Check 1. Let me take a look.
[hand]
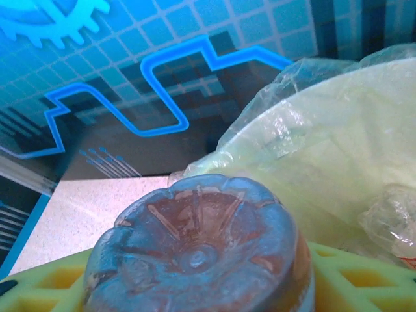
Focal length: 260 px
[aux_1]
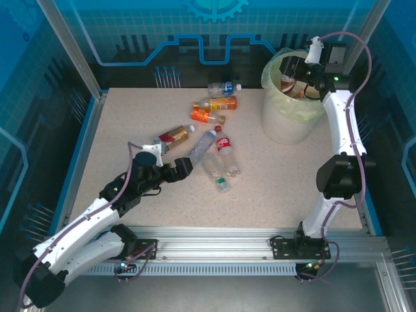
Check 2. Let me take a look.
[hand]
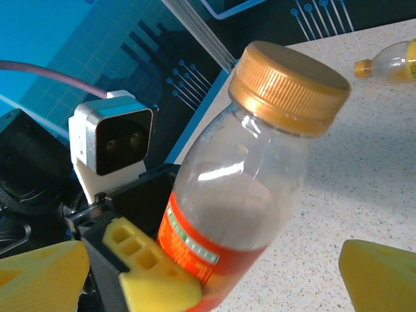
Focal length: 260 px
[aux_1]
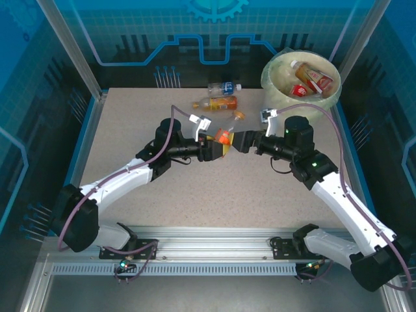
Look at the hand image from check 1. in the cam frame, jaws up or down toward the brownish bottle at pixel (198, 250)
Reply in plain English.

Up from the camera's view.

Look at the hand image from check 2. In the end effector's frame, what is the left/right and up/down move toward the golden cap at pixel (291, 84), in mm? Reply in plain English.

23mm right and 59mm up, then it's aligned.

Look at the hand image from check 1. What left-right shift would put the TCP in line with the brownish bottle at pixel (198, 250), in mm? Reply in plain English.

I'd say 4mm left.

